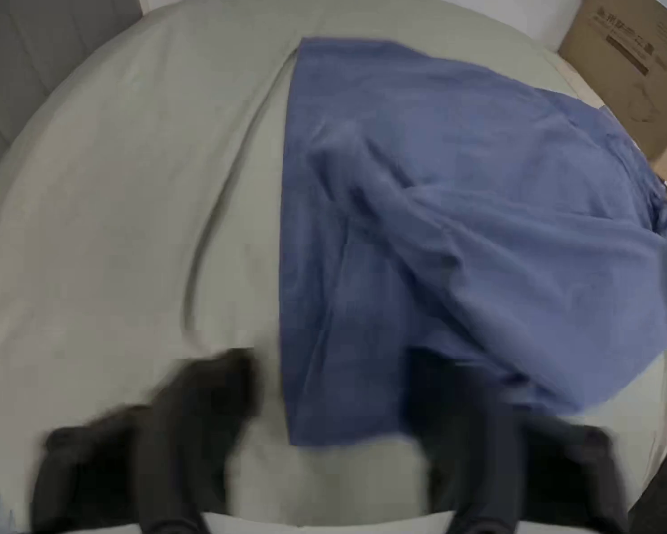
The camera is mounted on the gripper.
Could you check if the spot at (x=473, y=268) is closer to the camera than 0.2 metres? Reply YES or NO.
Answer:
YES
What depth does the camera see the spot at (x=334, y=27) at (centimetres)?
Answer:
23.0 centimetres
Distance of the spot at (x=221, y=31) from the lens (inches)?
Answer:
8.8 inches
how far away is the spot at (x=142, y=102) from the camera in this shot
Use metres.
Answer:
0.162 metres
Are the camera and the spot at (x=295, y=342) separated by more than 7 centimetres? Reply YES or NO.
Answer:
YES
